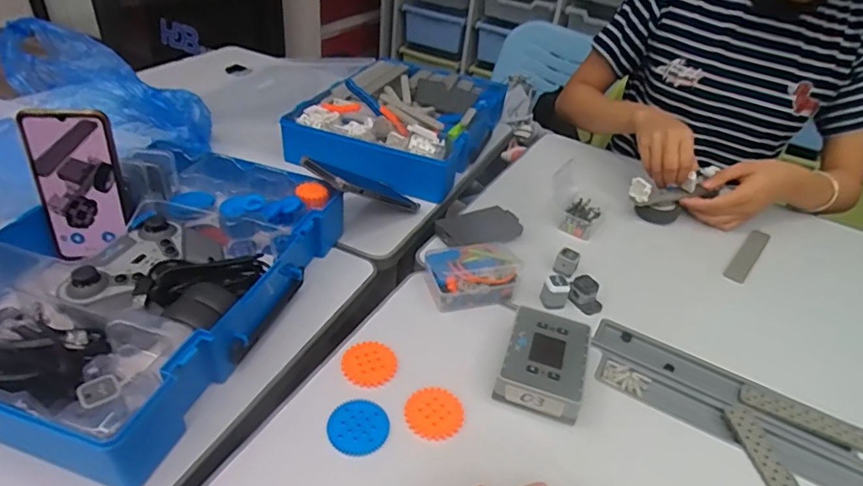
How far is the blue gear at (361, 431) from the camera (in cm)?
43.9
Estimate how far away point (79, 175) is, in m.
0.52
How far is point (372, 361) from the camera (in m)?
0.49
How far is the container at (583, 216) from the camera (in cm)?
72.1
